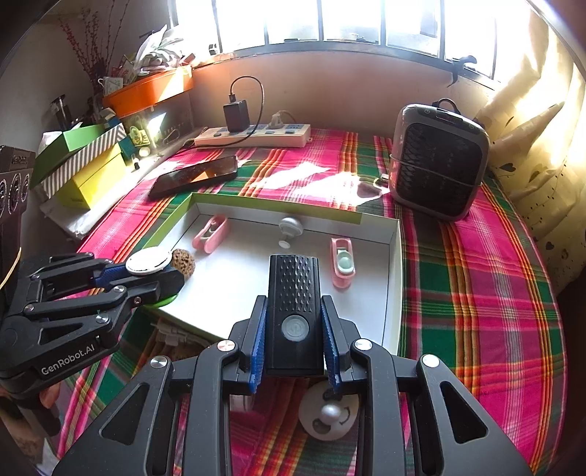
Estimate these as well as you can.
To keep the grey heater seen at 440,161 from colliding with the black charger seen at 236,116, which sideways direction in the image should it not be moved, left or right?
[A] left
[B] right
[A] left
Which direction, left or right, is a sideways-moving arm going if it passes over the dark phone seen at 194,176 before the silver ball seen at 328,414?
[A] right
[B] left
[A] right
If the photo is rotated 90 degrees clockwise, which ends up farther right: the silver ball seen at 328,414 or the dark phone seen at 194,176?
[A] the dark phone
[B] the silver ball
[A] the dark phone
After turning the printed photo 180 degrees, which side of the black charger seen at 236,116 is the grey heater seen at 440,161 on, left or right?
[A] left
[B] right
[A] left
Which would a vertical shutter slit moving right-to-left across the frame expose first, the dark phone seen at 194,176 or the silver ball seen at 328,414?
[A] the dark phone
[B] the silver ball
[B] the silver ball
